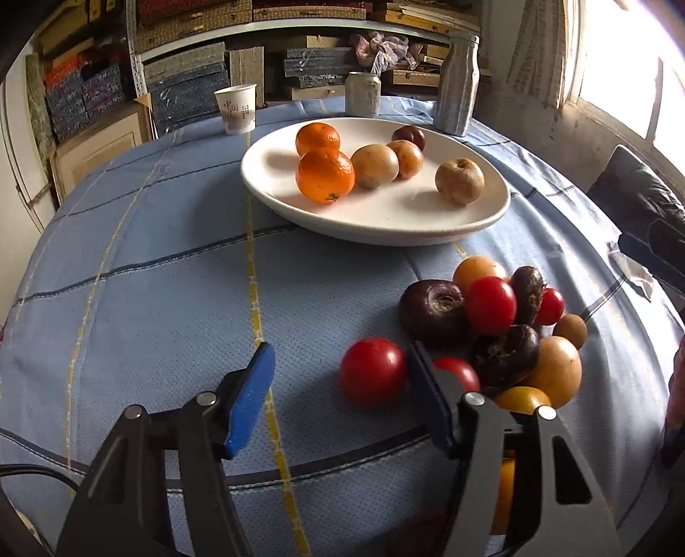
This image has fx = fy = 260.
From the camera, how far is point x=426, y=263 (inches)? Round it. 7 inches
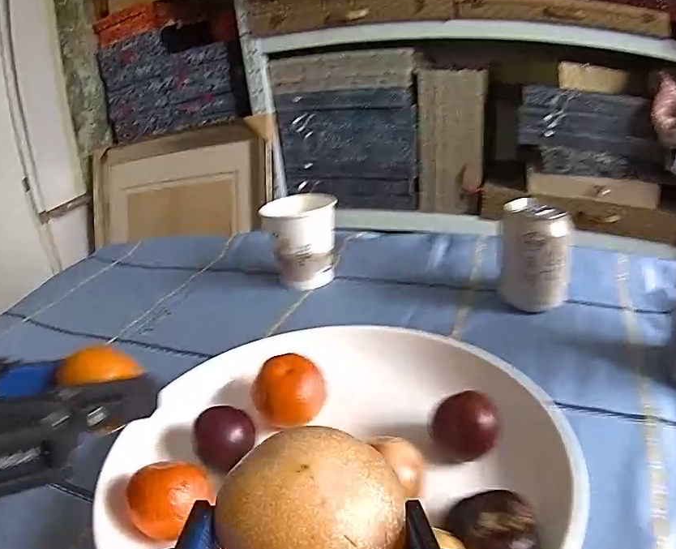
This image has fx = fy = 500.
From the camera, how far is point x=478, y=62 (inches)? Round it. 49 inches
